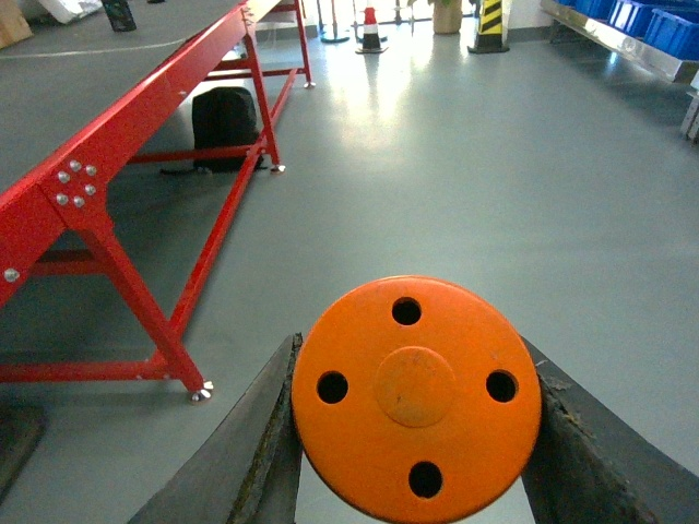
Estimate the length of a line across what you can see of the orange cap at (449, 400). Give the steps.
Physical span ≈ 4.3 cm
Edge pixels: (291, 396), (539, 403)
Apparent span = √((539 - 291)² + (403 - 396)²) = 248 px
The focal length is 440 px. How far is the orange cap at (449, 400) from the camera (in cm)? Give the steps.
Distance = focal length · physical span / apparent span = 440 · 4.3 / 248 = 7.6 cm
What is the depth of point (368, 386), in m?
0.075
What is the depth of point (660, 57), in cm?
227.9
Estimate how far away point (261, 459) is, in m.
0.067
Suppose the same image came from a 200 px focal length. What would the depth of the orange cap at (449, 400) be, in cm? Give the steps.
Distance = focal length · physical span / apparent span = 200 · 4.3 / 248 = 3.5 cm
